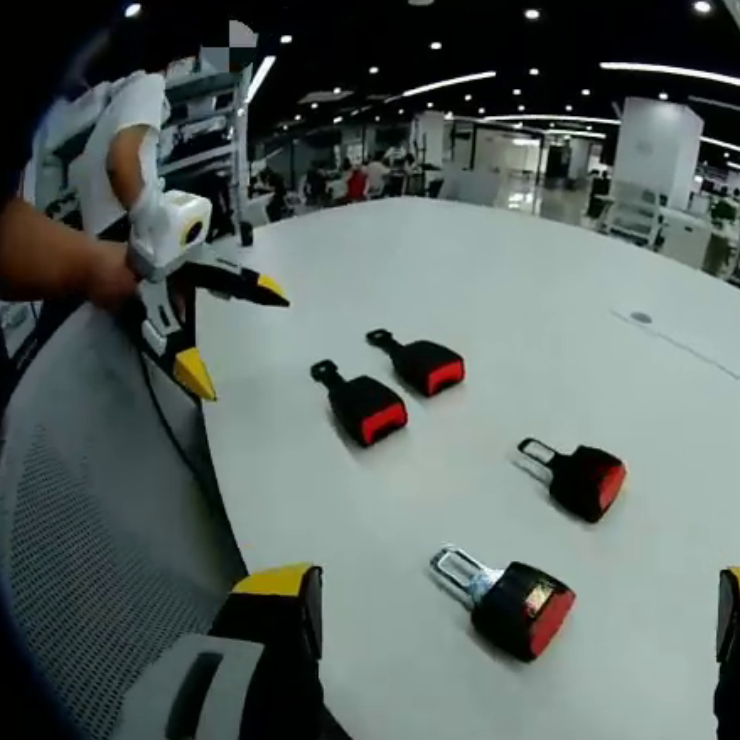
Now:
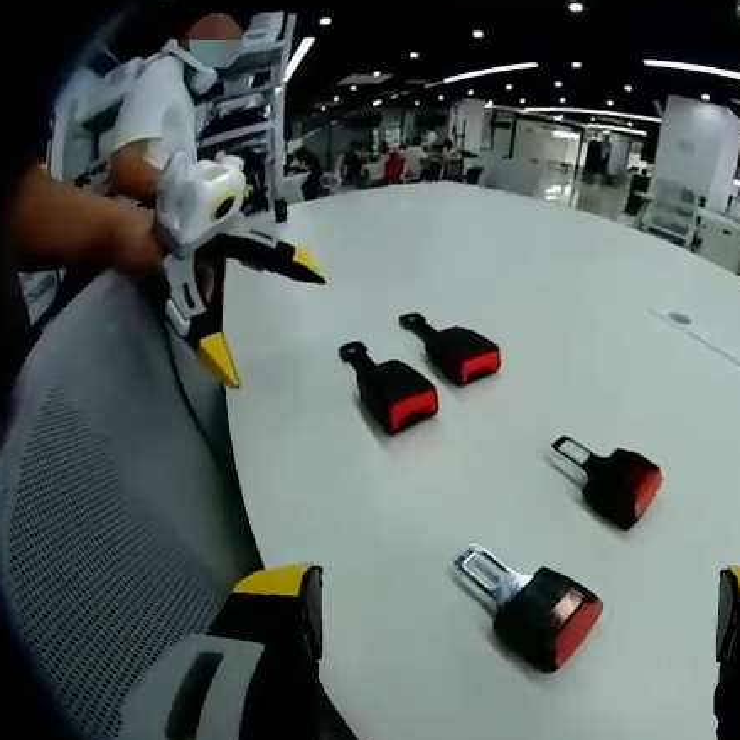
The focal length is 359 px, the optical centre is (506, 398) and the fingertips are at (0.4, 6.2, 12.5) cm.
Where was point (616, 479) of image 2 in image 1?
[580, 475]
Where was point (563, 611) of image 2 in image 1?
[536, 601]
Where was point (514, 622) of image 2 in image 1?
[491, 616]
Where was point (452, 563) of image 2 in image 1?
[428, 563]
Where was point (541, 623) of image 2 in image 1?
[516, 615]
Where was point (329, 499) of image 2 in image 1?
[306, 510]
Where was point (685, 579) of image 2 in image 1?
[658, 567]
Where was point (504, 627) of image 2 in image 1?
[482, 621]
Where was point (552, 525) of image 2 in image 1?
[521, 521]
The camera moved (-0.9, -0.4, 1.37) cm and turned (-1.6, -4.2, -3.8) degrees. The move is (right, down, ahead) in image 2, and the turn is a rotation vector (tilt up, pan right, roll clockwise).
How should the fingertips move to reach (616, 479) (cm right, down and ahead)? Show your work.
Match in image 1: (580, 475)
Lens distortion: too large to triangulate
Depth by eye ≈ 24.3 cm
Right of the camera ≈ 7.8 cm
Down from the camera ≈ 5.8 cm
From the fingertips = (right, down, depth) - fingertips = (7.8, 5.8, 24.3) - (0.4, 6.2, 12.5) = (7.4, -0.4, 11.8) cm
Between the fingers? no
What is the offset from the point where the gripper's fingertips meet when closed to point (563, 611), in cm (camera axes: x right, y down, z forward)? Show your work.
Match in image 1: (536, 601)
Lens distortion: too large to triangulate
Depth by eye ≈ 16.7 cm
Right of the camera ≈ 3.1 cm
Down from the camera ≈ 11.5 cm
From the fingertips = (right, down, depth) - fingertips = (3.1, 11.5, 16.7) - (0.4, 6.2, 12.5) = (2.7, 5.3, 4.2) cm
Between the fingers? no
